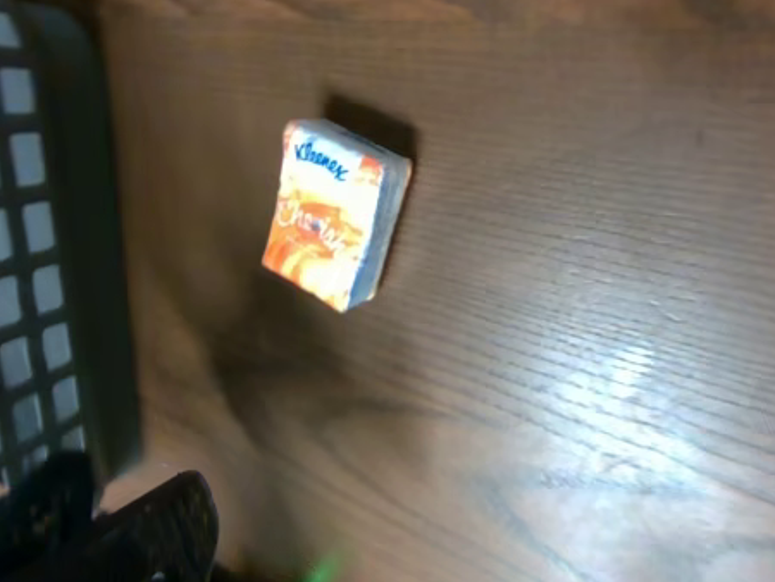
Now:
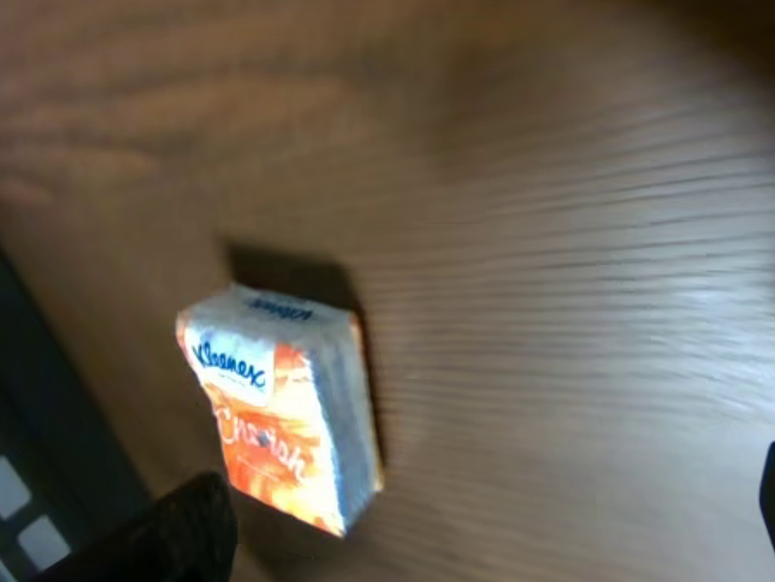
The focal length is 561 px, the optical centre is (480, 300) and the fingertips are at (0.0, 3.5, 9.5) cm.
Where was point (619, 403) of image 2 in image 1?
[564, 258]
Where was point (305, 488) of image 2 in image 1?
[336, 266]
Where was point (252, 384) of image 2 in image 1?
[335, 178]
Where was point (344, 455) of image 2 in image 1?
[371, 252]
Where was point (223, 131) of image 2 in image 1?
[370, 12]
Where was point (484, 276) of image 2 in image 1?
[508, 157]
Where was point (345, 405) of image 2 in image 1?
[385, 218]
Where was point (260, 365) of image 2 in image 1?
[348, 166]
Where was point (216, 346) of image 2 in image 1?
[317, 147]
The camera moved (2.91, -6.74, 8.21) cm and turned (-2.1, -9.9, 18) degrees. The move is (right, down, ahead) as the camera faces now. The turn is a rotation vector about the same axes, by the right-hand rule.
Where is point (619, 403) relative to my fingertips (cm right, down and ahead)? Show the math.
Same point in image 1: (564, 258)
Lens distortion: small
With the camera's turn undone = (564, 258) rotated by (2.1, 9.9, -18) degrees = (644, 195)
Shift in y = 195 - 403 = -208 px
Pixels from centre = 195 - 300 = -105 px
Depth = (focal length × move down - pixels from centre × move ahead) / shift = (561 × (-6.74) - (-105) × 8.21) / (-208) = (-3781.14 - (-862.05)) / (-208) = -2919.09 / (-208) = 14.0 cm
Right of the camera = (x - centre x) × depth / focal length = (619 - 480) × 14.0 / 561 = 3.5 cm
Down from the camera = (y - centre y) × depth / focal length = (403 - 300) × 14.0 / 561 = 2.6 cm
From the fingertips = (right, down, depth) - fingertips = (3.5, 2.6, 14.0) - (0.0, 3.5, 9.5) = (3.5, -0.9, 4.5) cm
Between the fingers? no
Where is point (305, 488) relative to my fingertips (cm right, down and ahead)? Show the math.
Same point in image 1: (336, 266)
Lens distortion: small
With the camera's turn undone = (336, 266) rotated by (2.1, 9.9, -18) degrees = (428, 277)
Shift in y = 277 - 488 = -211 px
Pixels from centre = 277 - 300 = -23 px
Depth = (focal length × move down - pixels from centre × move ahead) / shift = (561 × (-6.74) - (-23) × 8.21) / (-211) = (-3781.14 - (-188.83)) / (-211) = -3592.31 / (-211) = 17.0 cm
Right of the camera = (x - centre x) × depth / focal length = (305 - 480) × 17.0 / 561 = -5.3 cm
Down from the camera = (y - centre y) × depth / focal length = (488 - 300) × 17.0 / 561 = 5.7 cm
From the fingertips = (right, down, depth) - fingertips = (-5.3, 5.7, 17.0) - (0.0, 3.5, 9.5) = (-5.3, 2.2, 7.5) cm
Between the fingers? no
